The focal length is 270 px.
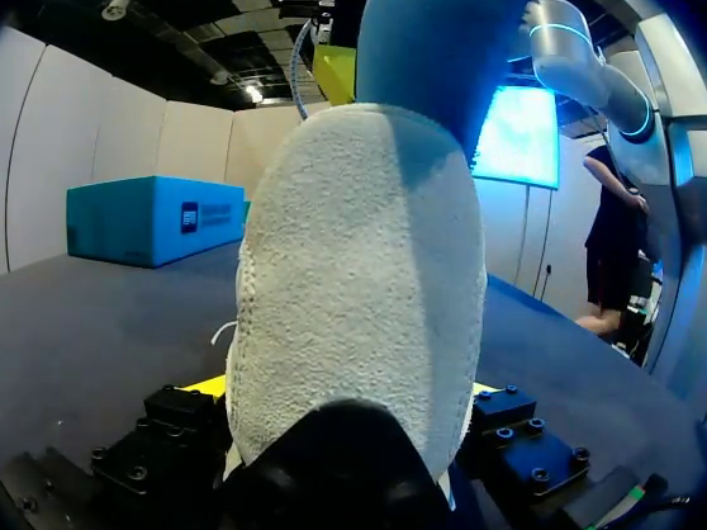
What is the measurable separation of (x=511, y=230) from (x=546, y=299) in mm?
752

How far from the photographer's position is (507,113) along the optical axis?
1264 mm

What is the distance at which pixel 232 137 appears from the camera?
2.476 m

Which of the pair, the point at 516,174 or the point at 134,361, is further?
the point at 516,174

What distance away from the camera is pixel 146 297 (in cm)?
22.7

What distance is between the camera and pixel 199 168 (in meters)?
2.255

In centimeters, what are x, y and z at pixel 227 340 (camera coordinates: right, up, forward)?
(-9.7, -5.8, 18.5)

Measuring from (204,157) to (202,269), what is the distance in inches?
100.51

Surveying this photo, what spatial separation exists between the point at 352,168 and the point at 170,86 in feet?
18.348

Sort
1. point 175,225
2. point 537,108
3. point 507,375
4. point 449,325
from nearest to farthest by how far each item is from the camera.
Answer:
point 449,325 < point 507,375 < point 175,225 < point 537,108

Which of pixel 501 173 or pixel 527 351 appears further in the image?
pixel 501 173

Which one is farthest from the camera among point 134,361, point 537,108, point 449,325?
point 537,108

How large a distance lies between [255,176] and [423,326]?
2.797 metres

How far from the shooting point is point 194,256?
0.427 metres

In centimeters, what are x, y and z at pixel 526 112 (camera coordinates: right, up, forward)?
(105.7, 93.1, 117.8)

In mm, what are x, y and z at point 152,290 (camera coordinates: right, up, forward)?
(-233, -28, 247)

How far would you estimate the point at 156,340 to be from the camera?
158 millimetres

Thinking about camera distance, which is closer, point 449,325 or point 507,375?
point 449,325

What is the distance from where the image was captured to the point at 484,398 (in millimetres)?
73

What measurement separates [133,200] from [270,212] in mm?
406

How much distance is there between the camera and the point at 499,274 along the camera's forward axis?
200.2 cm

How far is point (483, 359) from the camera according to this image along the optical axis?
19.7 centimetres

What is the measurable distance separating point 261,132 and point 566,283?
330.5cm
